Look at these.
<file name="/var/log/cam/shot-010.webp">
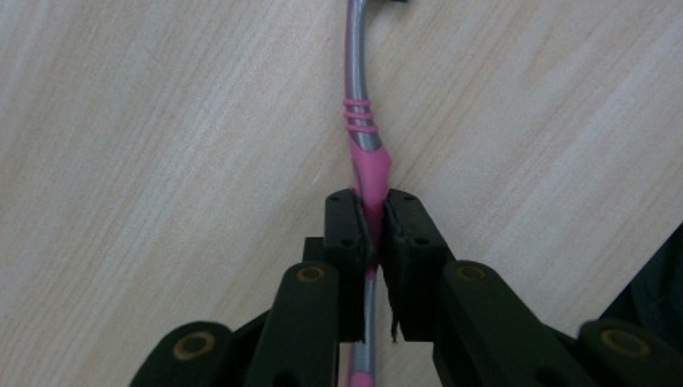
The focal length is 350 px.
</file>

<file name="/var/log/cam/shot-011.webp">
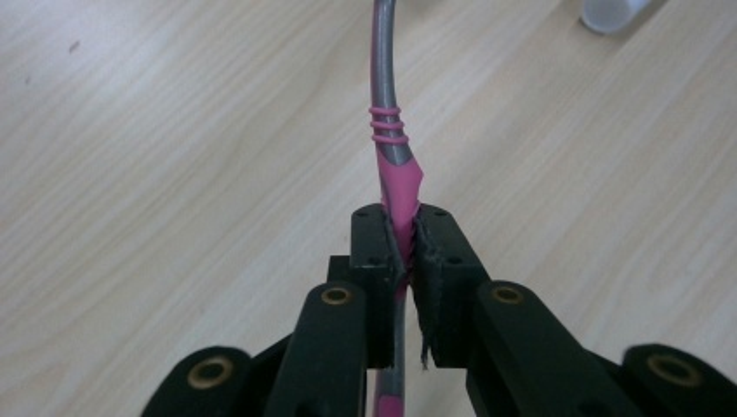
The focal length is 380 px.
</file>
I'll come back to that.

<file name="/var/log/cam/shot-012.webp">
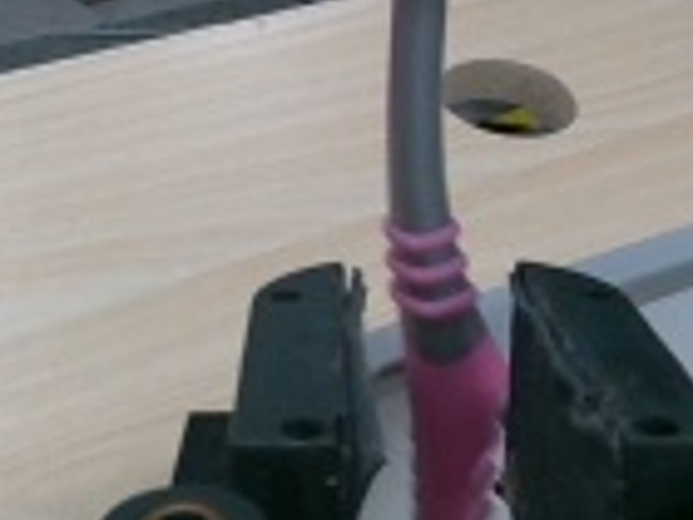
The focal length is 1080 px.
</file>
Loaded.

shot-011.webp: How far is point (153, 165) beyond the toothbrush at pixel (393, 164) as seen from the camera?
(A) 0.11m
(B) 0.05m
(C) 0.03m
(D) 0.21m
A
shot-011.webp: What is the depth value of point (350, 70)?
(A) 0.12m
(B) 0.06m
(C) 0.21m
C
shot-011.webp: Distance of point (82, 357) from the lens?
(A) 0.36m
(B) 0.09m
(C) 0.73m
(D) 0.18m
D
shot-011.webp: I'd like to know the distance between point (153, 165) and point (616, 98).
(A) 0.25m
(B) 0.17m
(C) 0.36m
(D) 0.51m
A
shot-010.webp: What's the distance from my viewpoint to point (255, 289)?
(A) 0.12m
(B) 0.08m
A
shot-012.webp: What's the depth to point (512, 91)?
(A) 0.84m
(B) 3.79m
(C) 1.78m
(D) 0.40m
D
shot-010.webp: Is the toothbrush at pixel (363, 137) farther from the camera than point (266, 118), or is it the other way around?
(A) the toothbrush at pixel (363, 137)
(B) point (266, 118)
B
